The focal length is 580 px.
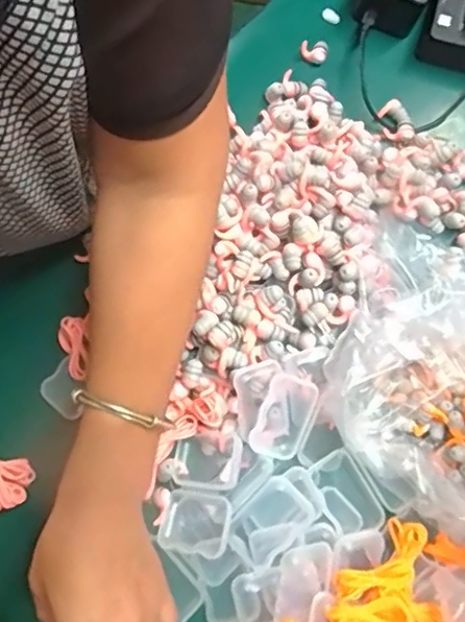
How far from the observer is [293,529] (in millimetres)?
401

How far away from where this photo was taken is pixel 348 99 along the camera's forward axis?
47.8 cm

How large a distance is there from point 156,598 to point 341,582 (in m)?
0.114

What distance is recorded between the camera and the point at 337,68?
48.3cm

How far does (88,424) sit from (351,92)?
334mm

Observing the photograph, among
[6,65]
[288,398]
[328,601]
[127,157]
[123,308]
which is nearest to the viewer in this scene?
[6,65]

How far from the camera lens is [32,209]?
0.330m

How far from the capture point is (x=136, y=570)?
0.359m

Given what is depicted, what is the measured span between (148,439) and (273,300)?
0.418ft

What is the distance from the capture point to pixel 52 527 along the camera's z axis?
350 millimetres

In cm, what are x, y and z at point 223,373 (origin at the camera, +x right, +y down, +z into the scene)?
(-0.7, 4.2, 41.9)

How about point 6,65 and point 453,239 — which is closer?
point 6,65

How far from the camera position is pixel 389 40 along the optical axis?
1.647 feet

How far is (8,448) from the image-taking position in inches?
16.86

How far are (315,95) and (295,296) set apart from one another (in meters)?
0.171

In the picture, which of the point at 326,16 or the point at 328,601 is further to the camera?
the point at 326,16

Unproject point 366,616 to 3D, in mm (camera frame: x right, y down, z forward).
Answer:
(77, 177, 374)

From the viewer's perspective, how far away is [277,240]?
420 millimetres

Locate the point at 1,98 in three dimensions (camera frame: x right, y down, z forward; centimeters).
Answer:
(-10.3, -9.5, 24.5)

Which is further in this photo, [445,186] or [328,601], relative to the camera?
[445,186]

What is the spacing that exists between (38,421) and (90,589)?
0.448ft

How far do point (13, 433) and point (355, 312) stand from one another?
26.4cm

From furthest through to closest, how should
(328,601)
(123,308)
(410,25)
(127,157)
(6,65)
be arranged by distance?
(410,25), (328,601), (123,308), (127,157), (6,65)
